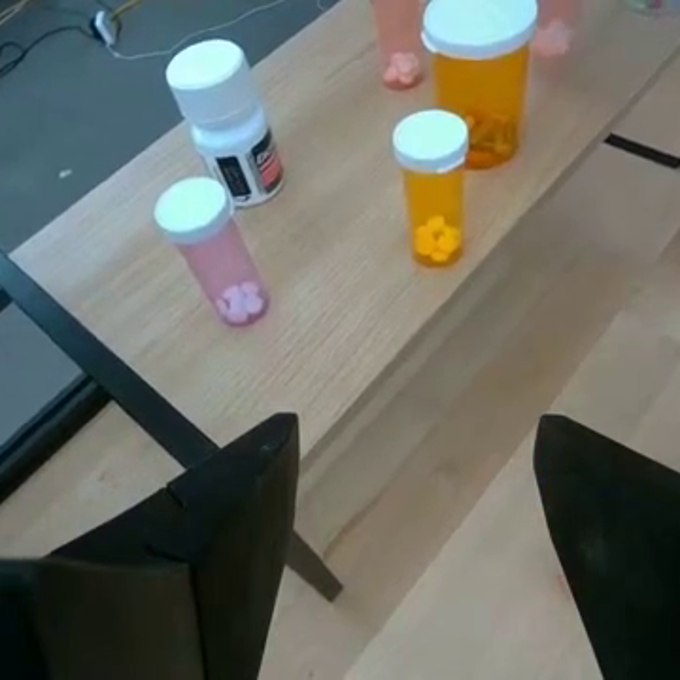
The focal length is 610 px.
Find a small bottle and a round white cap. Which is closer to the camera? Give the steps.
Small bottle: pixel (208, 74), depth: about 24.6 cm
Round white cap: pixel (191, 214), depth: about 21.9 cm
Comparison: 21.9 < 24.6
Closer to the camera: round white cap
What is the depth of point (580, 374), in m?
0.385
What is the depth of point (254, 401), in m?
0.242
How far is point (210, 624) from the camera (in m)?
0.072
